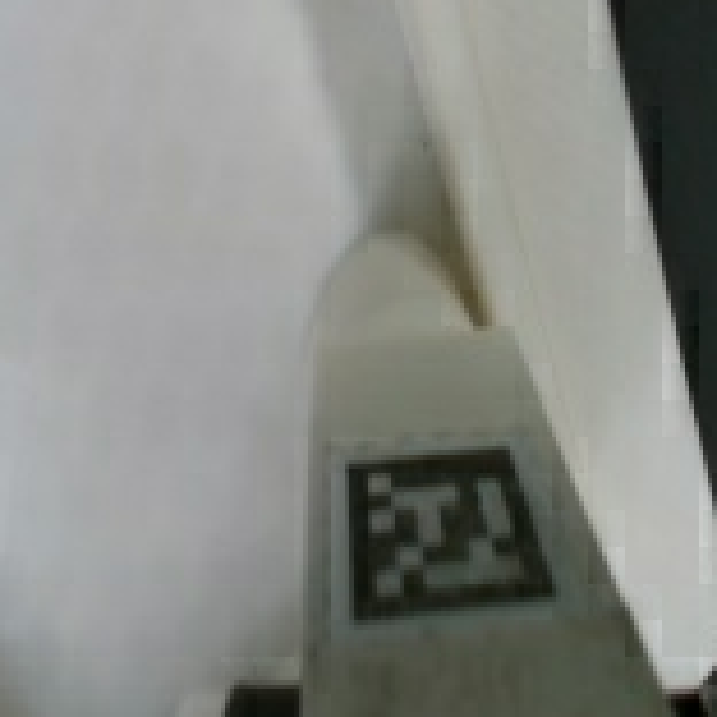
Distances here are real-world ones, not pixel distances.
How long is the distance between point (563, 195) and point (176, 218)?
68 mm

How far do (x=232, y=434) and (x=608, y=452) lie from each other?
69 millimetres

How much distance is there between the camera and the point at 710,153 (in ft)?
0.47

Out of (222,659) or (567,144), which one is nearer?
(567,144)

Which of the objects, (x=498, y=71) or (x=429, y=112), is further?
(x=429, y=112)

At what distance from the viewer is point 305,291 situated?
0.449 ft

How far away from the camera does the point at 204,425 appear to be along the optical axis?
0.14 metres

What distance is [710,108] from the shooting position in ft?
0.46

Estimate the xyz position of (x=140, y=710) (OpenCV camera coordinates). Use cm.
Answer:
(-4.3, 3.9, 14.9)

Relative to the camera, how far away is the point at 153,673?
0.15m

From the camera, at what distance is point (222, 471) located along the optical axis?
0.14 meters

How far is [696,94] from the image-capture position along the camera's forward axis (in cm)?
14.0

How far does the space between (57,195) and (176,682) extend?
5.8 centimetres

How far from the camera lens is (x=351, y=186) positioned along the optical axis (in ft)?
0.44

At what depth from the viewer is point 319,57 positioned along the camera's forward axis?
0.425 feet

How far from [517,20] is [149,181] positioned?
0.07m

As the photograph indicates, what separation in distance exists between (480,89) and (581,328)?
28 mm

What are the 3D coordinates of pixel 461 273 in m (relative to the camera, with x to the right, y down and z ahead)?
(0.020, -0.009, 0.136)

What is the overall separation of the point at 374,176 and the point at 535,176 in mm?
34

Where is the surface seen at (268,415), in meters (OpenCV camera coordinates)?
(-0.017, 0.006, 0.141)
